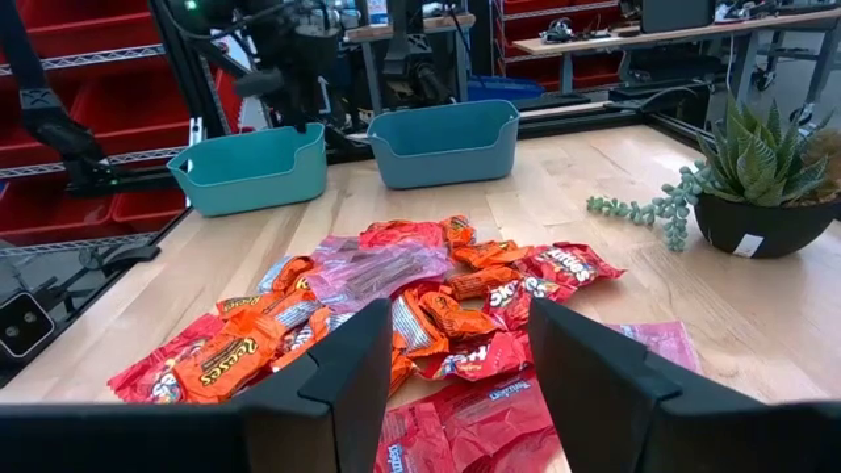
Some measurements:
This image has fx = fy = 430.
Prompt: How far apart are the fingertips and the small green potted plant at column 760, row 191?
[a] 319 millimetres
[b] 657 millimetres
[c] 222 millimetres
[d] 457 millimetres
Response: a

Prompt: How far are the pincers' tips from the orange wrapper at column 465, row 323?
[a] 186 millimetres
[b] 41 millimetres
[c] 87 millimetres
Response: a

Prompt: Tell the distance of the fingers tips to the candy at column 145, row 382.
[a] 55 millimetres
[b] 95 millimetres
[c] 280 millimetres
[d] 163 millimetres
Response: c

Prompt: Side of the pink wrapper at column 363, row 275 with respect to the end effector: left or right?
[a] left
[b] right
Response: a

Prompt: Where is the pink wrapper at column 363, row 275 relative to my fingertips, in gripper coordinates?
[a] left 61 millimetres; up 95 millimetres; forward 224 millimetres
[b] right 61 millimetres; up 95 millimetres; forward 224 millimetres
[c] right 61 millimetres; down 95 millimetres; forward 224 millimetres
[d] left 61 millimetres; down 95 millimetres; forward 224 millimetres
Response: d

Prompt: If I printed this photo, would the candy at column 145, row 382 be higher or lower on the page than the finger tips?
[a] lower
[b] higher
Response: a

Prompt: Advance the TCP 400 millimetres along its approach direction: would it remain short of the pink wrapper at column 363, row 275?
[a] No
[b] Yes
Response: a

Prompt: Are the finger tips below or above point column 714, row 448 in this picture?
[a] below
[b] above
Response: b

